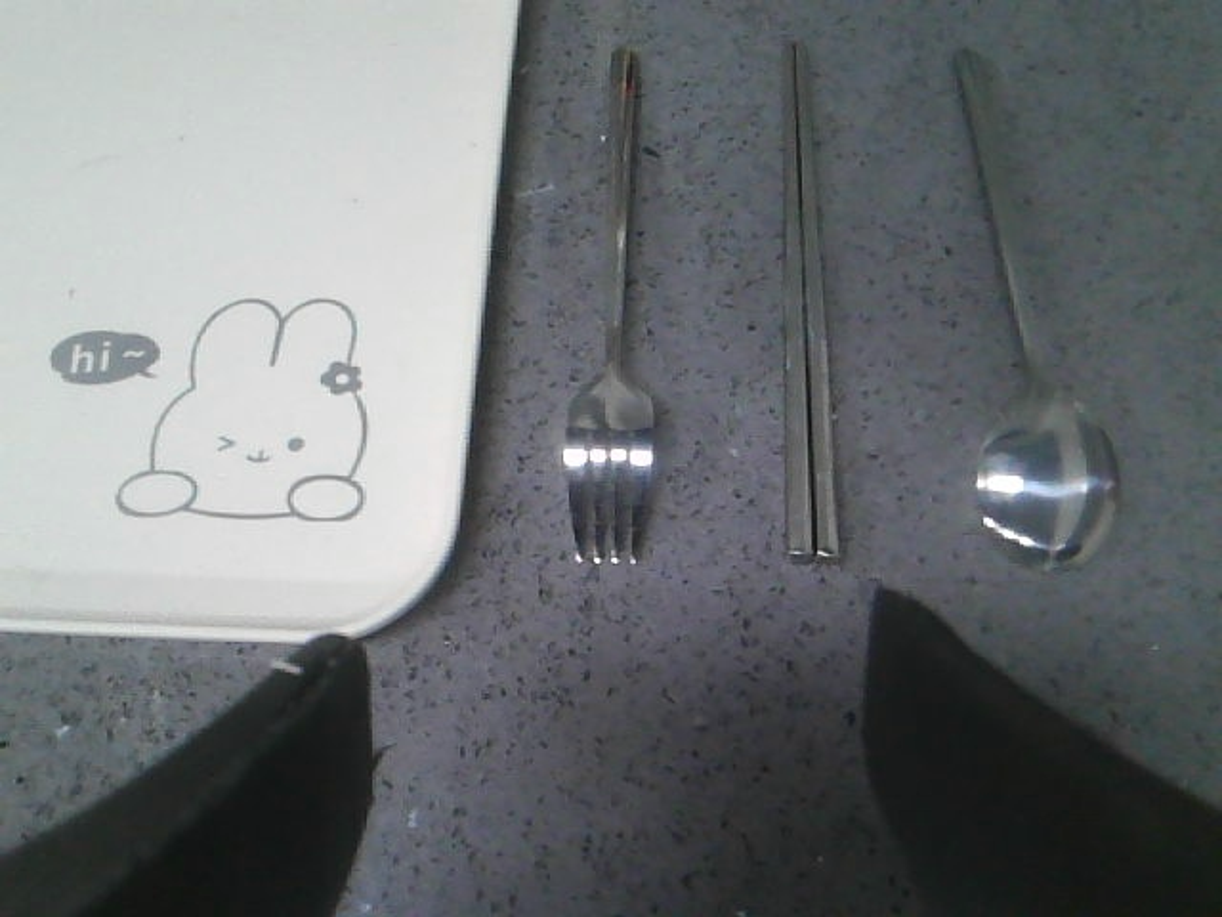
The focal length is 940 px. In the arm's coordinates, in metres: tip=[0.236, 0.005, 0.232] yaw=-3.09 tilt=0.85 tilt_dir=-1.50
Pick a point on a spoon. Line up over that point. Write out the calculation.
Spoon: at (1045, 472)
Where the gripper would land: (643, 815)
Error right in the image ≈ 0.113 m
Error up in the image ≈ 0.084 m
Image right, in the arm's axes = (cos(yaw), sin(yaw)) = (cos(-3.09), sin(-3.09)) = (-0.999, -0.052)
Image up, in the arm's axes = (-sin(yaw), cos(yaw)) = (0.052, -0.999)
Move = error right × image right + error up × image up = 0.113 × (-0.999, -0.052) + 0.084 × (0.052, -0.999) = (-0.109, -0.090) m
New position = tip + move = (0.236, 0.005) + (-0.109, -0.090) = (0.127, -0.085) m
Distance to move = √((-0.109)² + (-0.090)²) = 0.141 m
Lined up before the move (within 0.02 m)? 0.141 ≥ 0.02, so no
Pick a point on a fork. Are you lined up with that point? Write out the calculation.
Fork: at (608, 438)
Where the gripper would land: (643, 815)
Error right in the image ≈ -0.006 m
Error up in the image ≈ 0.097 m
Image right, in the arm's axes = (cos(yaw), sin(yaw)) = (cos(-3.09), sin(-3.09)) = (-0.999, -0.052)
Image up, in the arm's axes = (-sin(yaw), cos(yaw)) = (0.052, -0.999)
Move = error right × image right + error up × image up = -0.006 × (-0.999, -0.052) + 0.097 × (0.052, -0.999) = (0.011, -0.097) m
New position = tip + move = (0.236, 0.005) + (0.011, -0.097) = (0.247, -0.092) m
Distance to move = √(0.011² + (-0.097)²) = 0.098 m
Lined up (within 0.02 m)? 0.098 ≥ 0.02, so no
